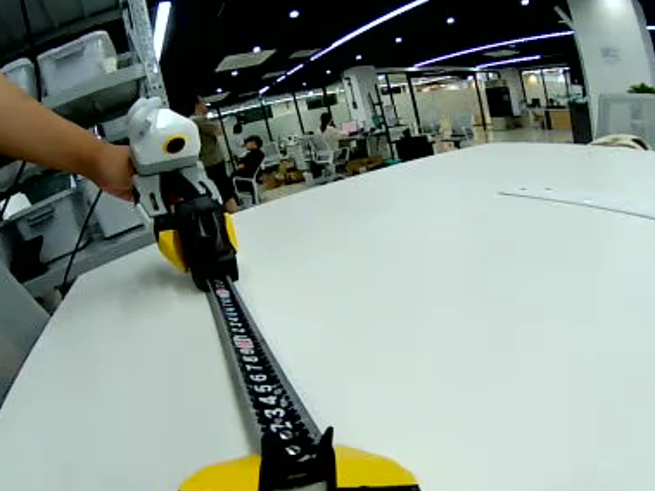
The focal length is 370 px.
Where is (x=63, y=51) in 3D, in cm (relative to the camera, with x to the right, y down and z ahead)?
(-92.5, -74.2, 92.9)

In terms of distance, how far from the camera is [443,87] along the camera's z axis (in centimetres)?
548.5

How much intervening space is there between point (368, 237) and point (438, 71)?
6192 mm

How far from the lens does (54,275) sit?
0.932 meters

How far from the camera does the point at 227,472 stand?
0.085 m

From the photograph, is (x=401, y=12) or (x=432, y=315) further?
(x=401, y=12)

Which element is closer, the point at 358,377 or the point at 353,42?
the point at 358,377

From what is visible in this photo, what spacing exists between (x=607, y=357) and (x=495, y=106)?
6.304m

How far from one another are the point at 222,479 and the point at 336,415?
0.072 meters

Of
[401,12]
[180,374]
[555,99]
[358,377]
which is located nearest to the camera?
[358,377]

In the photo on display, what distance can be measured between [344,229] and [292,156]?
5559 millimetres

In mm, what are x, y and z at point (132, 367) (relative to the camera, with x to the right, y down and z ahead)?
(-134, 82, 215)

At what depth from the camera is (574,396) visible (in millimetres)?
116

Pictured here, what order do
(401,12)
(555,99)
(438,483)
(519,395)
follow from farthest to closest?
(555,99)
(401,12)
(519,395)
(438,483)

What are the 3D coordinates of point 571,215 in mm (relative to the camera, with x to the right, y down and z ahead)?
(248, -37, 312)

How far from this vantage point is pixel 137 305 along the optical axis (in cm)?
33.8

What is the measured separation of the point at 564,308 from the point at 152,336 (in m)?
0.289

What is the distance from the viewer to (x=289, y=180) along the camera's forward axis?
569.9 cm

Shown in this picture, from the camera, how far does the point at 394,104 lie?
5644mm

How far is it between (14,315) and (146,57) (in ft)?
3.114

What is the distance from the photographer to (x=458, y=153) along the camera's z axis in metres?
0.929

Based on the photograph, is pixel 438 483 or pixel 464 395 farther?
pixel 464 395

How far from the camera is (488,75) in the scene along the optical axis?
5374 millimetres
